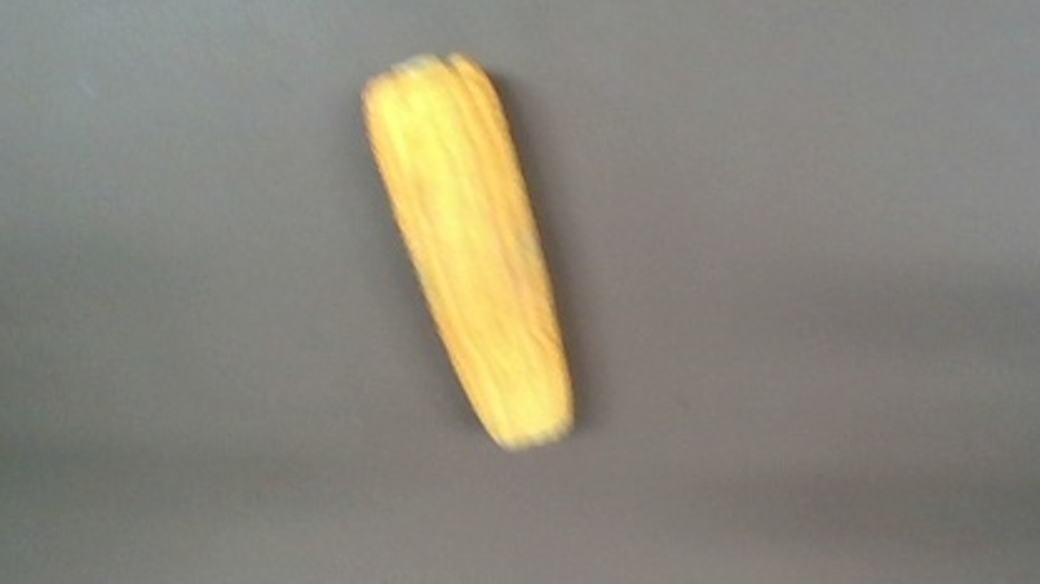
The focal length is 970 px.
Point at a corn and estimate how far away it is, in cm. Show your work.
Position in the image: (437, 126)
Endpoints: (413, 59), (541, 442)
Size in pixels = √((541 − 413)² + (442 − 59)²) = 404 px
Physical size ≈ 15.7 cm
Distance from the camera = focal length × physical size ÷ size in pixels = 970 × 15.7 ÷ 404 = 37.7 cm
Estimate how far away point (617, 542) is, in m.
0.460
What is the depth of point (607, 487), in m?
0.451
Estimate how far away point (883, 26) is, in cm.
38.8
